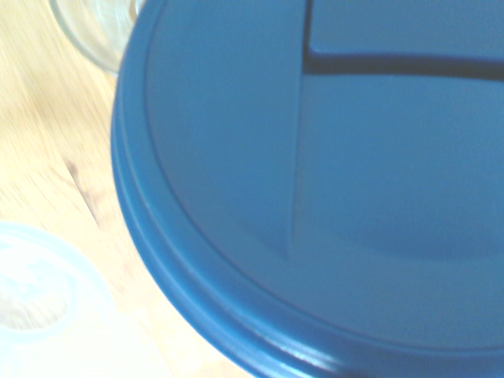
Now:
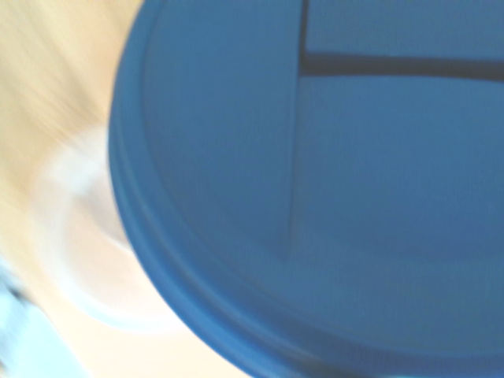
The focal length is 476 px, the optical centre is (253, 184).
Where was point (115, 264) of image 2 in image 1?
[22, 347]
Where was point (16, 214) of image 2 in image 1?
out of view
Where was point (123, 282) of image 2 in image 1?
[33, 367]
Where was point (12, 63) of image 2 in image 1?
out of view
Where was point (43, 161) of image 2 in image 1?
out of view
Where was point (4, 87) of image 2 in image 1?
out of view
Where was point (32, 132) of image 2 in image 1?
out of view
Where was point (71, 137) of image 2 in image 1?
out of view
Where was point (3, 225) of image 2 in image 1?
out of view
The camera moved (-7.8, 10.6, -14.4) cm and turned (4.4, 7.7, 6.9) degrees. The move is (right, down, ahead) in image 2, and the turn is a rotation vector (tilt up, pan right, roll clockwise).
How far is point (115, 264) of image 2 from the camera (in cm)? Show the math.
Same point in image 1: (22, 347)
Lens distortion: small
Corrected for the turn = (22, 347) rotated by (-4.4, -7.7, -6.9) degrees = (-46, 438)
Shift in y = 438 - 264 = 174 px
Pixels from centre = 438 - 184 = 254 px
Depth = (focal length * move down - pixels from centre * move ahead) / shift = (476 * 10.6 - 254 * (-14.4)) / 174 = (5045.6 - (-3657.6)) / 174 = 8703.2 / 174 = 50.0 cm
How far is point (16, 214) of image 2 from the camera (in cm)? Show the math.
Same point in image 1: out of view, so can't triangulate
Estimated depth ~ 46.6 cm
